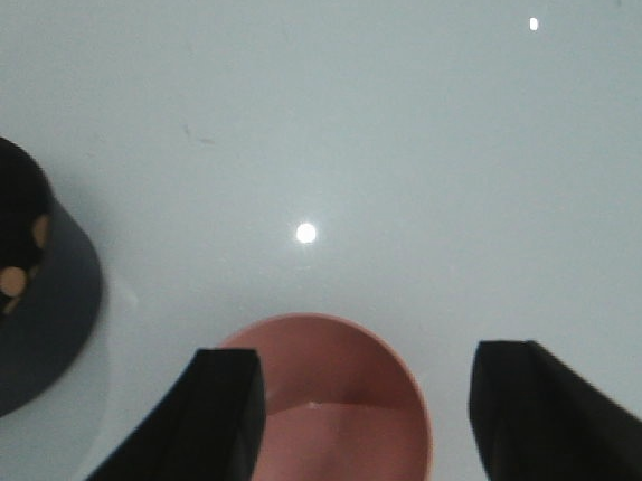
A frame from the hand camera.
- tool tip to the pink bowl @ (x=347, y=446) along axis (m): 0.158
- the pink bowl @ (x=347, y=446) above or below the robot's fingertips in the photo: below
